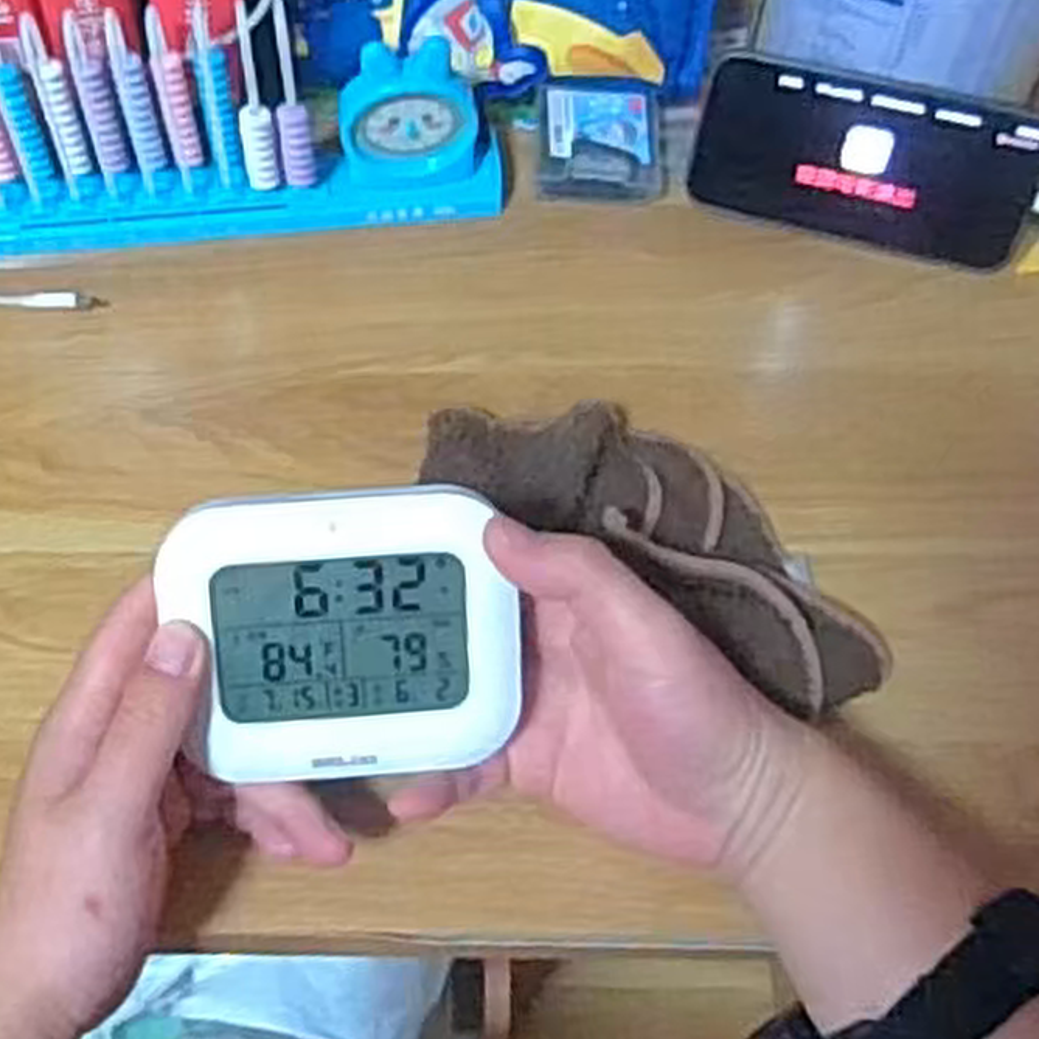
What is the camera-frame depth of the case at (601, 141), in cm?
58.9
